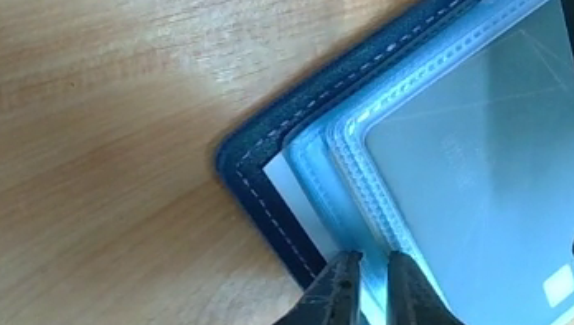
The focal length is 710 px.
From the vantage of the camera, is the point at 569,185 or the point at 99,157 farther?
the point at 569,185

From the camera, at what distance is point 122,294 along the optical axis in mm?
132

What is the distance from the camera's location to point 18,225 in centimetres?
11.7

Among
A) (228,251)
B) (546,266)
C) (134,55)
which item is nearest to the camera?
(134,55)

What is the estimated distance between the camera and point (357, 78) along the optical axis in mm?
130

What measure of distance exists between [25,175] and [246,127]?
0.036 meters

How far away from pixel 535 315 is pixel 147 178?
0.102m

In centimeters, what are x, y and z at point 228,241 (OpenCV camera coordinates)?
(-1.1, 1.5, 13.7)

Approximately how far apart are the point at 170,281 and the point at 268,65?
0.044m

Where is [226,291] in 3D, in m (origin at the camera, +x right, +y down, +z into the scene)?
(-0.011, 0.025, 0.142)

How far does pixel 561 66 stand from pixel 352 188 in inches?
1.98

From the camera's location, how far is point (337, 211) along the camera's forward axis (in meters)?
0.137

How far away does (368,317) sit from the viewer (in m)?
0.152

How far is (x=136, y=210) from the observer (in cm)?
12.6

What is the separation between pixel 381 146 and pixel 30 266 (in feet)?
0.208

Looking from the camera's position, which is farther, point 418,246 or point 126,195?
point 418,246

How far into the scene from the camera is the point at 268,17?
12.1cm

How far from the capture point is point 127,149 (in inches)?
4.73

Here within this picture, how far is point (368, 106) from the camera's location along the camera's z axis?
12.7 cm

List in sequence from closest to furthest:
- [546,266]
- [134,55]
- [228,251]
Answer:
[134,55] → [228,251] → [546,266]

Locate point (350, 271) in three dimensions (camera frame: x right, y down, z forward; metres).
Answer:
(0.012, 0.020, 0.130)
